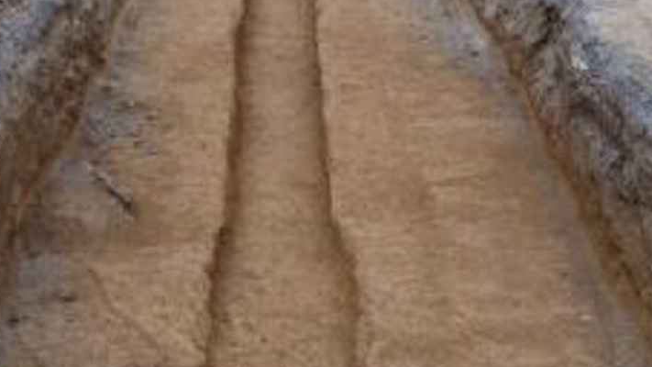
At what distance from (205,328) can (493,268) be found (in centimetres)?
158

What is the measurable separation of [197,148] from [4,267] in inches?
79.6

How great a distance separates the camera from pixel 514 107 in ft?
31.6

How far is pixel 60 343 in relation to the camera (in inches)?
261

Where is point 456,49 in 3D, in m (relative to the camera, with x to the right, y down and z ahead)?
(1.03, -1.07, 10.97)

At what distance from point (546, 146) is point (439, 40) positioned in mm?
2588

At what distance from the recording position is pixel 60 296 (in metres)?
7.06

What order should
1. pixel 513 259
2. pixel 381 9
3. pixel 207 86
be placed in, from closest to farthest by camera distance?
pixel 513 259
pixel 207 86
pixel 381 9

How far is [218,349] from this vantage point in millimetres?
6816

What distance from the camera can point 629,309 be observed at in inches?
269

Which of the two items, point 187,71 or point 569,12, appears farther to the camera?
point 187,71

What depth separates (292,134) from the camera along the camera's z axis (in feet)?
31.7

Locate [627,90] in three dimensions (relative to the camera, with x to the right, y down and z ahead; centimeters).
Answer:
(159, -49, 723)

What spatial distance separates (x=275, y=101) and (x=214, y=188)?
2.10 m

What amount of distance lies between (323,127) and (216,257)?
2.01 m

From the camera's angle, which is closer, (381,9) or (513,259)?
(513,259)

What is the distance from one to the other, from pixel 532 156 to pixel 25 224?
318 cm

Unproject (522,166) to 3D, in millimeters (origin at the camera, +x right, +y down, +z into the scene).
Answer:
(1225, -106, 8636)

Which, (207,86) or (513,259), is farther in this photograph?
(207,86)

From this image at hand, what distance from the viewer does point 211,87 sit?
9.98 m

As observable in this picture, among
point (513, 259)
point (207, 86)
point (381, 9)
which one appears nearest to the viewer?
point (513, 259)

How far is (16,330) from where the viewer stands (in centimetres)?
671

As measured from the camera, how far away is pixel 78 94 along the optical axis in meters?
9.31
